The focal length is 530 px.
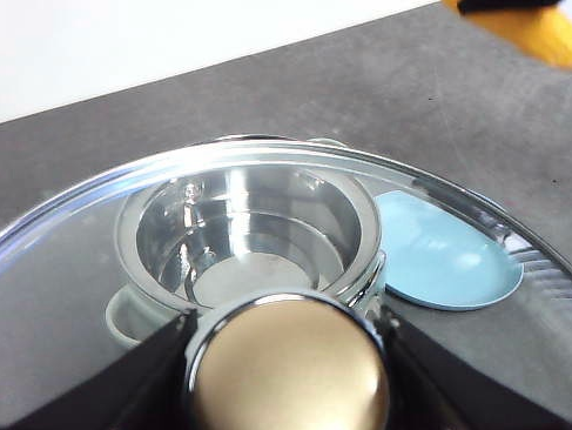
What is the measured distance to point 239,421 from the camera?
94mm

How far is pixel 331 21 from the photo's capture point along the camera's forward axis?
3.446 ft

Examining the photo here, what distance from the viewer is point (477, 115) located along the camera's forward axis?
0.834 m

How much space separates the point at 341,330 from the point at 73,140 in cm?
76.8

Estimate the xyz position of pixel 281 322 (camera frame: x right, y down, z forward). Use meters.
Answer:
(-0.001, 0.021, 0.106)

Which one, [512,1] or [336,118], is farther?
[336,118]

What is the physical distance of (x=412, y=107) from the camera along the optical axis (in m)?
0.851

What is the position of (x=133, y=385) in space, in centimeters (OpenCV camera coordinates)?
(-2.6, 2.9, 9.1)

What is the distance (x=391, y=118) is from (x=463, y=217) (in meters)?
0.668

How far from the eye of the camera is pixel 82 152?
2.516 ft

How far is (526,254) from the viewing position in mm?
177

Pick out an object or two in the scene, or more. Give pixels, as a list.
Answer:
- corn (512,15)
- glass lid (44,287)
- steamer (367,210)

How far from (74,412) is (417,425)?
0.060m

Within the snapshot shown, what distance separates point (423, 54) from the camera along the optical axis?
0.975 m

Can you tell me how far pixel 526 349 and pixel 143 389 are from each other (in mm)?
526

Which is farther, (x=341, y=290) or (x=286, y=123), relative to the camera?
(x=286, y=123)

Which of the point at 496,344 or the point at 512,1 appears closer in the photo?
the point at 512,1

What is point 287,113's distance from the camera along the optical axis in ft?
2.753
